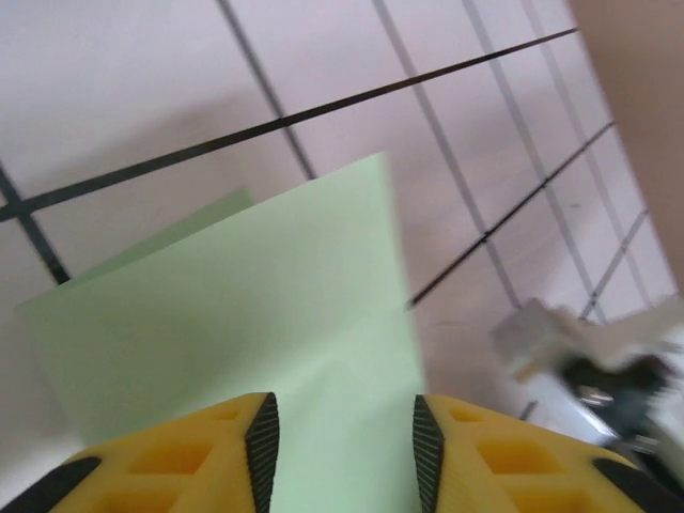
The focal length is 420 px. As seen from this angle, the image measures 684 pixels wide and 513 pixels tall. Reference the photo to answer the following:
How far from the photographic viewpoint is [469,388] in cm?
21.9

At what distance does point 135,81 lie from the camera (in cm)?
14.3

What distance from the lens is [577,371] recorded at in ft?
0.41

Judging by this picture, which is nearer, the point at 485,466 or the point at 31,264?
the point at 485,466

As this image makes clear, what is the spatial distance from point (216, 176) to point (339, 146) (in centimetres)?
6.4

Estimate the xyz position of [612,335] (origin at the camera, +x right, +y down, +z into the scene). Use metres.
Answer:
(0.081, 0.023, 0.124)

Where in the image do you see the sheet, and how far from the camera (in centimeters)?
(267, 310), 15.7 centimeters

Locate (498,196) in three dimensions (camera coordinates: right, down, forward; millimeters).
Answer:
(102, -40, 271)

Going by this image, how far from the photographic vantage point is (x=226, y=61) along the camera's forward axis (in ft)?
0.55

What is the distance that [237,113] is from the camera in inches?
6.50

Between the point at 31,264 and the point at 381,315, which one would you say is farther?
the point at 381,315

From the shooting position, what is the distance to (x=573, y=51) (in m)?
0.40

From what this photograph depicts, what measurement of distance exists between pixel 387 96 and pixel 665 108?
16.55 inches

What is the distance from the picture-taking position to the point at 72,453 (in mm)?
114

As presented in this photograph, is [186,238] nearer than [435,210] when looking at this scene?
Yes

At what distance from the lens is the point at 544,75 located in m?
0.35

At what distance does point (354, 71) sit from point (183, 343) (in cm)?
15.3

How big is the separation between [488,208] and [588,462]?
0.21m
